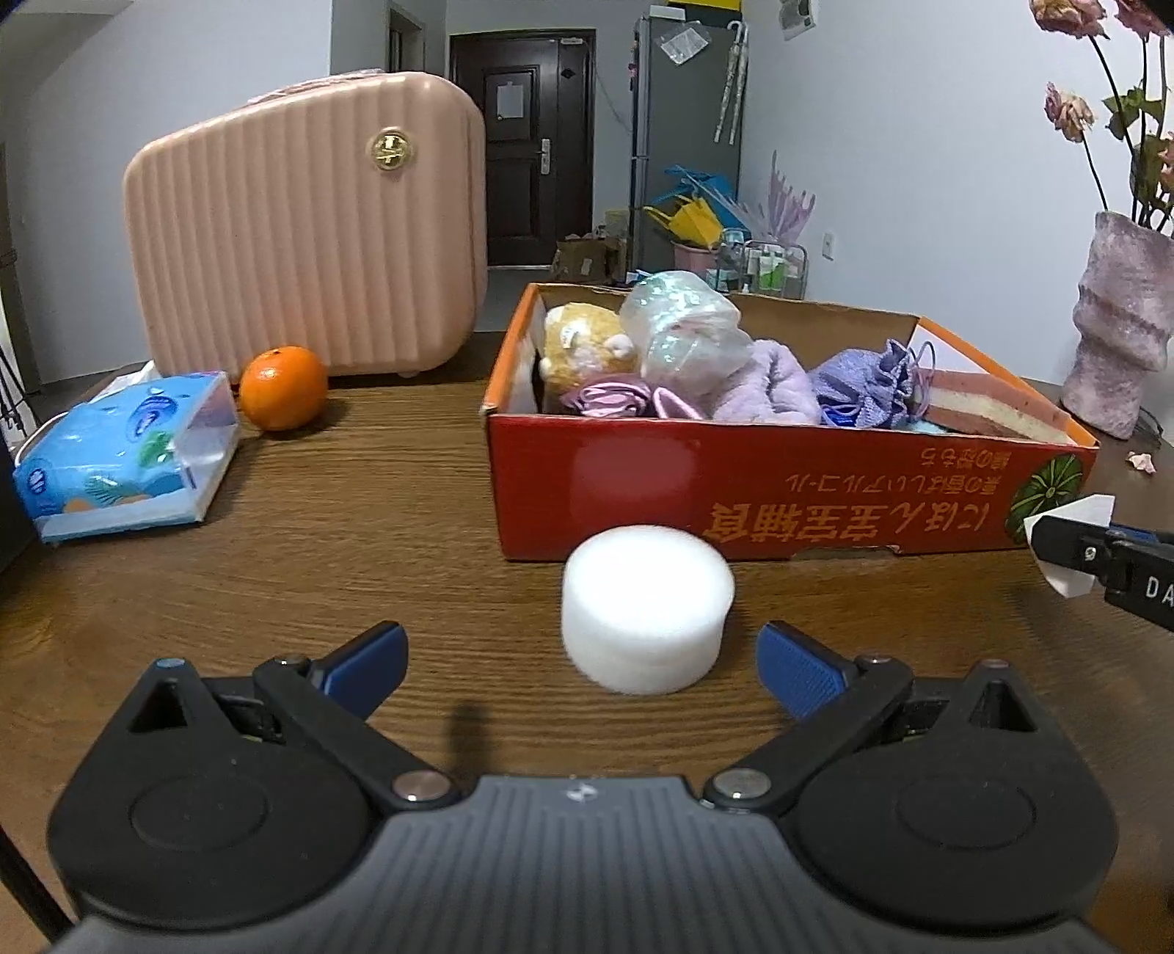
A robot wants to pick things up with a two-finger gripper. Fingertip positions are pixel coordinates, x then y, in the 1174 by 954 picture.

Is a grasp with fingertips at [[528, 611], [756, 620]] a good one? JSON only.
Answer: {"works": true}

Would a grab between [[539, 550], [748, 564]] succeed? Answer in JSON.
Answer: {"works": false, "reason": "slips"}

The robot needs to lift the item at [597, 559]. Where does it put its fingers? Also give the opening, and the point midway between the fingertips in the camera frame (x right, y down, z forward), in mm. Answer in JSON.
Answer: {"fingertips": [[536, 609], [750, 636]], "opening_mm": 80, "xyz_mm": [21, 48, 195]}

